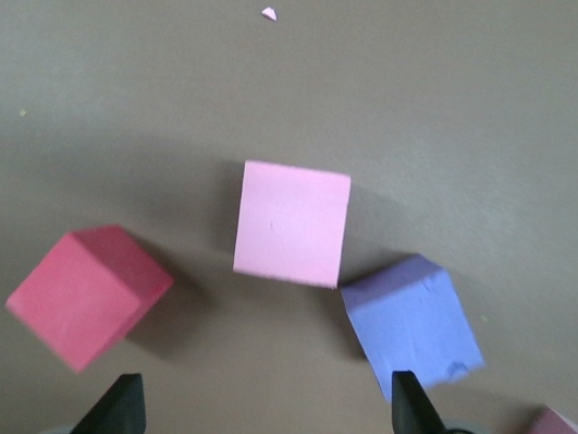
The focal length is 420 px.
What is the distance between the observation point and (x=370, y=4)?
0.929 feet

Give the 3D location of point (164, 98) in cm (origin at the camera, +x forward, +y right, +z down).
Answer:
(29.4, -8.6, -8.2)

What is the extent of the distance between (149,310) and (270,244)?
0.421ft

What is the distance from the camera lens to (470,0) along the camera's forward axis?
28.0 centimetres

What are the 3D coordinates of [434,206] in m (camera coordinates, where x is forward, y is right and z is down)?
(0.290, 0.101, -0.007)

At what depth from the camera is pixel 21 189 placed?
0.303m

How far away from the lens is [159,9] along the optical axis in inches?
11.43

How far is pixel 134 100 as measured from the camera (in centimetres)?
29.5

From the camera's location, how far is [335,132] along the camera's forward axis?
0.290m

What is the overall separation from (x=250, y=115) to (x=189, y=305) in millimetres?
142

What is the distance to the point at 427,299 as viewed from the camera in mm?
236

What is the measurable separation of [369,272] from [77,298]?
0.186m

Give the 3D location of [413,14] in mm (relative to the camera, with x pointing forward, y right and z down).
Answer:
(282, 83, -136)

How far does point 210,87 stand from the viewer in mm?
292

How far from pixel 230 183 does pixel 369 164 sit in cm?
9.8

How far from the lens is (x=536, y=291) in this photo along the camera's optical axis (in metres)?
0.290

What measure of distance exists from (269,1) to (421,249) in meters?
0.199

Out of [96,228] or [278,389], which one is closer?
[96,228]

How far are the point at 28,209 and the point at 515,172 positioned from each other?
0.344 metres

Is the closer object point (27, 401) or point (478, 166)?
point (478, 166)
